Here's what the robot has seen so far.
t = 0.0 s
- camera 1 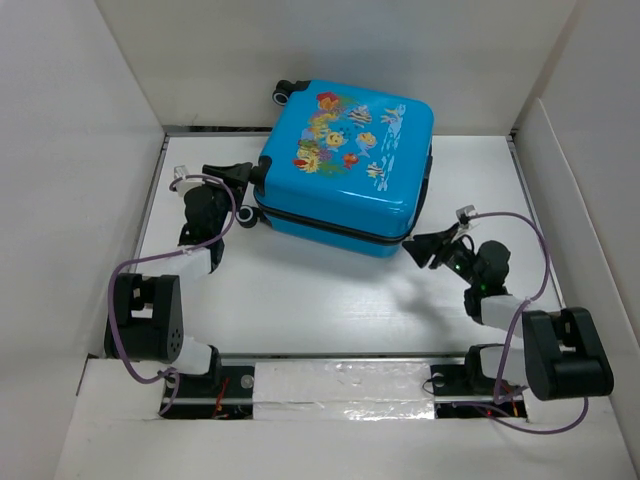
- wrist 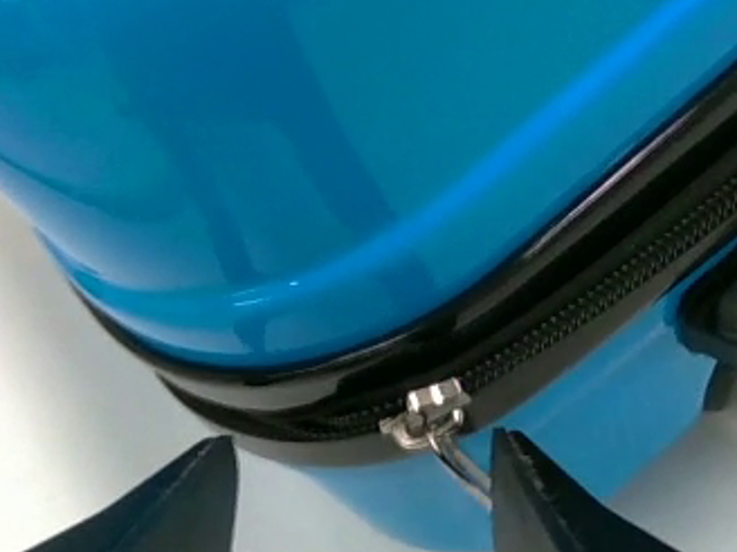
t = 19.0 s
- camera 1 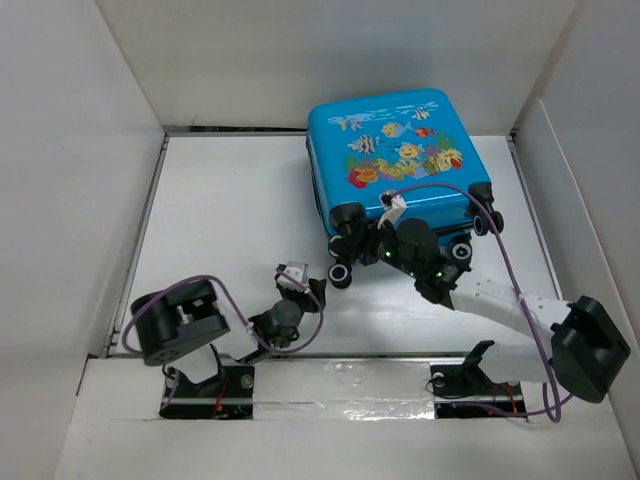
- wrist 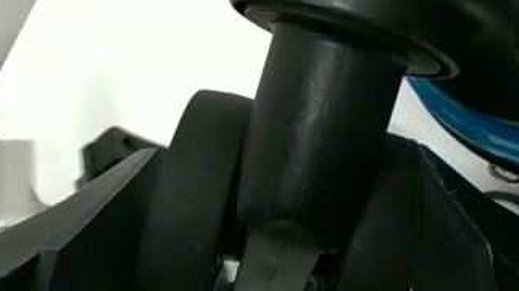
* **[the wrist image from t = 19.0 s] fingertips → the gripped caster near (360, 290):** 4.8 cm
